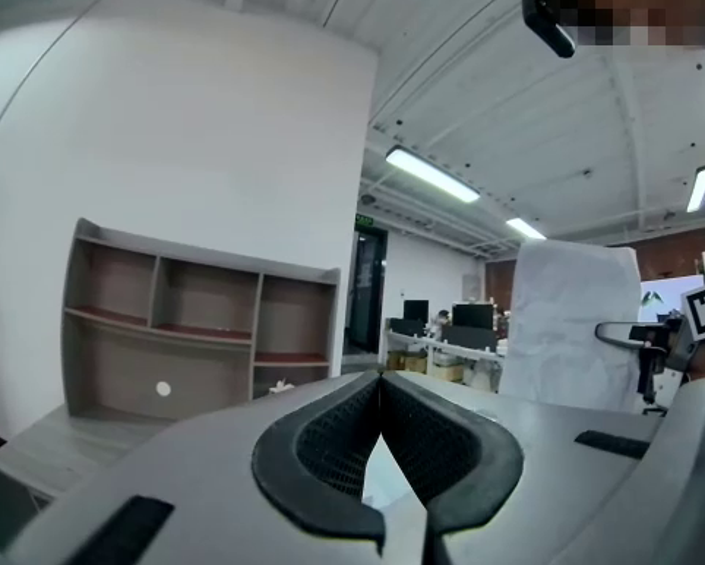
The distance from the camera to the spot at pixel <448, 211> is 3.31 m.
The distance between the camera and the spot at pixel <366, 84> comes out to 1.02 m.
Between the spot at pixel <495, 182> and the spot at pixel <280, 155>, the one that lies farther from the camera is the spot at pixel <495, 182>.
